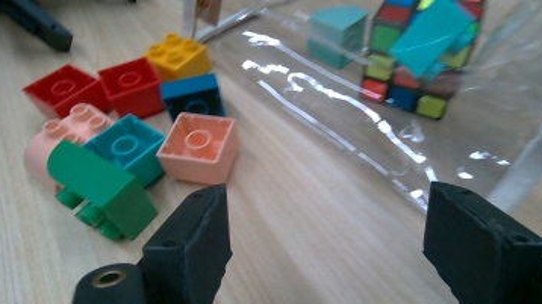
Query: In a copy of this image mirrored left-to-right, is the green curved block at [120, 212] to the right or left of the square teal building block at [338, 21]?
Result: right
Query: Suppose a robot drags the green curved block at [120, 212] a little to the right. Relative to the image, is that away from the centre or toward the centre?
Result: toward the centre
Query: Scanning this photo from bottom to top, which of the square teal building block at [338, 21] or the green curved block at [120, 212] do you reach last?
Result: the square teal building block
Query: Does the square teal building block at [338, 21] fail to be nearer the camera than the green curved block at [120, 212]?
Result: yes
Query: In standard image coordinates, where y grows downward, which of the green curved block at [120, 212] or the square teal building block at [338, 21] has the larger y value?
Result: the green curved block
